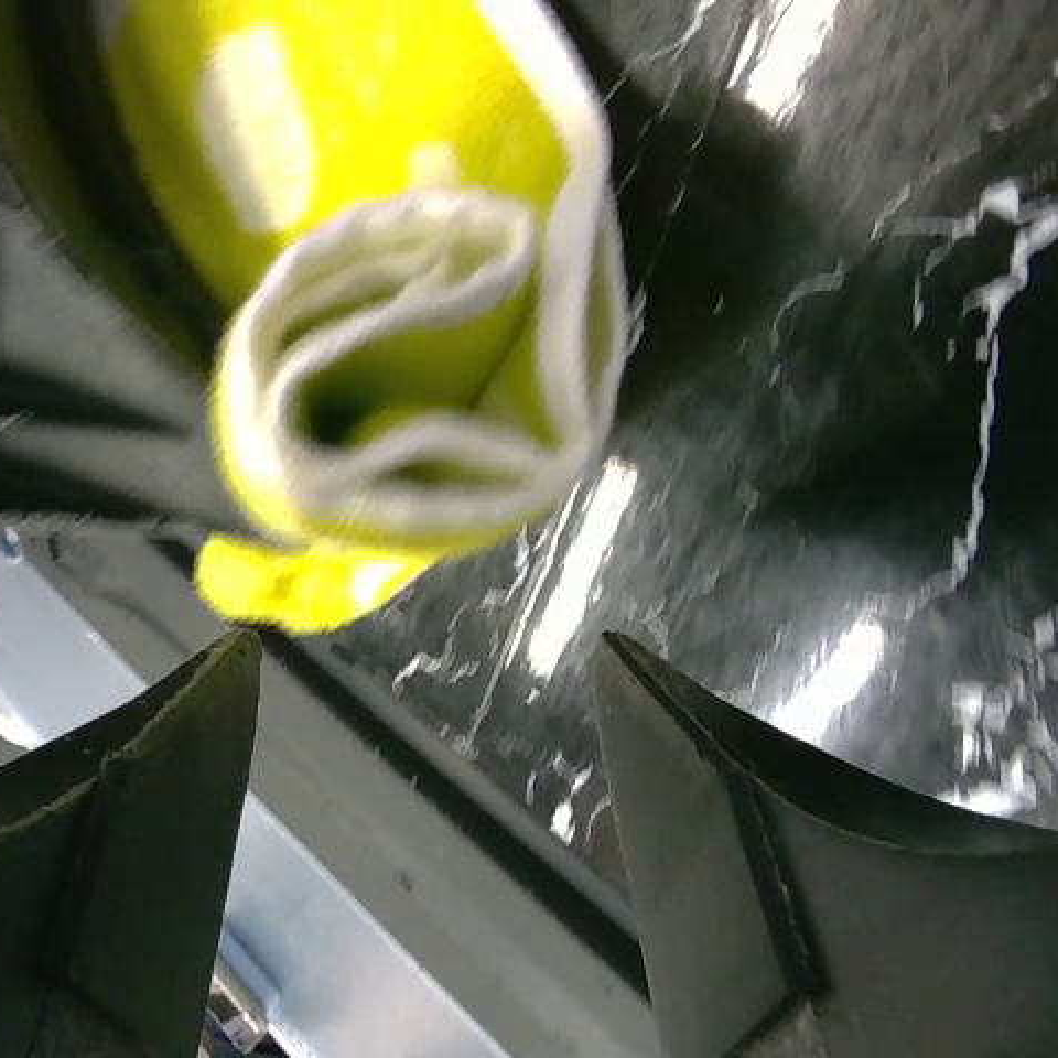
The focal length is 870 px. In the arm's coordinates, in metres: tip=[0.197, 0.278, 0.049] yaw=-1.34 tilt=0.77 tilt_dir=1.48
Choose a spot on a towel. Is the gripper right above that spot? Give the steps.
Towel: pixel (373, 170)
Spot straight below the gripper: (572, 535)
Gap right in the picture ≈ -0.037 m
Gap up in the picture ≈ 0.067 m
Picture right, in the arm's axes = (cos(yaw), sin(yaw)) = (cos(-1.34), sin(-1.34)) = (0.229, -0.973)
Picture up, in the arm's axes = (-sin(yaw), cos(yaw)) = (0.973, 0.229)
Move = gap right × picture right + gap up × picture up = -0.037 × (0.229, -0.973) + 0.067 × (0.973, 0.229) = (0.057, 0.051) m
New position = tip + move = (0.197, 0.278) + (0.057, 0.051) = (0.254, 0.329) m
Length of the move = √(0.057² + 0.051²) = 0.076 m
Lined up (within 0.02 m)? 0.076 ≥ 0.02, so no
